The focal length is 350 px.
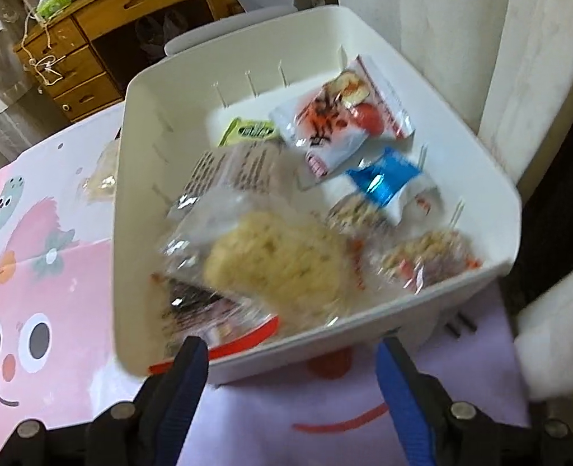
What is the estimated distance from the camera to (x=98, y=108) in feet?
4.327

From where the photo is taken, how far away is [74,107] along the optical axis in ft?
4.201

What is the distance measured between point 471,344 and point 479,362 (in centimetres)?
1.5

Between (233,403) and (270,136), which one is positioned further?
(270,136)

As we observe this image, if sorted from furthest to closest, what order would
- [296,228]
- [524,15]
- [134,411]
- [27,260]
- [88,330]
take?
[27,260] → [88,330] → [296,228] → [524,15] → [134,411]

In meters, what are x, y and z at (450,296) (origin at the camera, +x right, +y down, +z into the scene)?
(0.093, 0.035, 0.174)

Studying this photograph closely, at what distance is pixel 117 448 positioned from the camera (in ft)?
0.200

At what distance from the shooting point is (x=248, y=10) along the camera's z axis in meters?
0.874

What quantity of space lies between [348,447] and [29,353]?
0.342 metres

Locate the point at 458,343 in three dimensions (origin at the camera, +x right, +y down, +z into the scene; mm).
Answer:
(122, 77, 211)

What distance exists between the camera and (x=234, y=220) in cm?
18.9

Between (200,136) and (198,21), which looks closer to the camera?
(200,136)

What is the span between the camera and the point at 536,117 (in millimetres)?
137

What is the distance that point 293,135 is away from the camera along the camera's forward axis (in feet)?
0.998

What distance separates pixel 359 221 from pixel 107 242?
259 millimetres

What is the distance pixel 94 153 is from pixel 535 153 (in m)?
0.491

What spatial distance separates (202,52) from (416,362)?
35.3 cm

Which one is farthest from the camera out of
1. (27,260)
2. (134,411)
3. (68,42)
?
(68,42)

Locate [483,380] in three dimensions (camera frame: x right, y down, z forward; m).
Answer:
(0.138, 0.101, 0.194)

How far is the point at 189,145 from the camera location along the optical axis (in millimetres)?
364

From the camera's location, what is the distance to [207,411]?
0.224 metres

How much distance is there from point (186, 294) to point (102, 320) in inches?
5.26

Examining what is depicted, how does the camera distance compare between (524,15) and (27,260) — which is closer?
(524,15)
